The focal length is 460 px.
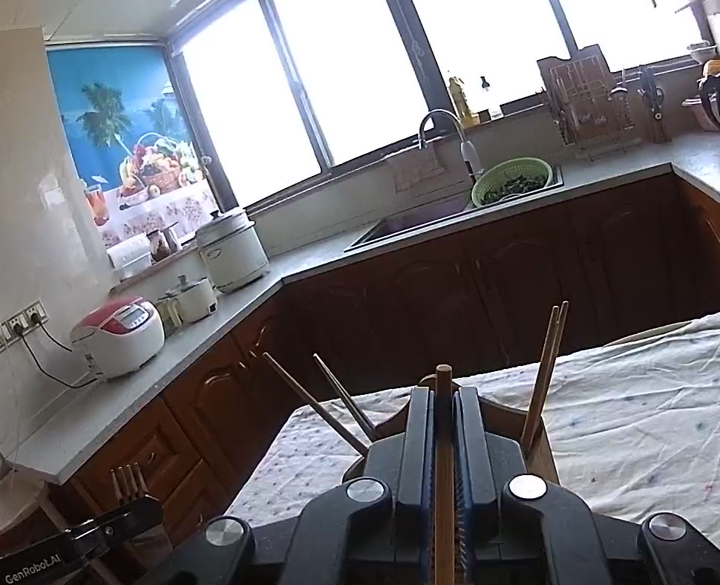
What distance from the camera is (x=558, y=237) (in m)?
1.287

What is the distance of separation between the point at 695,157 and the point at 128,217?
88.69 inches

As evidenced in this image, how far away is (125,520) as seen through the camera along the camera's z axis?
0.206m

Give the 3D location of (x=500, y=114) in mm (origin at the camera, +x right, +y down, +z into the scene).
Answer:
(565, -741, 1732)

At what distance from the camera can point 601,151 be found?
1455 mm

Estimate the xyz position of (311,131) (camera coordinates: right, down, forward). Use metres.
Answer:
(-0.268, -0.821, 2.249)

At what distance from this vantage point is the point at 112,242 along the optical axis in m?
1.843

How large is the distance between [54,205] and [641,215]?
2.070m

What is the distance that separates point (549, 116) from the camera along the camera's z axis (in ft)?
5.256

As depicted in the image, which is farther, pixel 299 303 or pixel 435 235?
pixel 299 303

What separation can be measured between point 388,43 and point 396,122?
39.5 centimetres

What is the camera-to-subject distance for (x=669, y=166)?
1061 millimetres

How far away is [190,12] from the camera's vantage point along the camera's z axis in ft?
7.044

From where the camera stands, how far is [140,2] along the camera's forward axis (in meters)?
1.747

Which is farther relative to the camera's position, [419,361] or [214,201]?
[214,201]

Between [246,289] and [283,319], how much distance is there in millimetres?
245

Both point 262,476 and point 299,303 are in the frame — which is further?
point 299,303
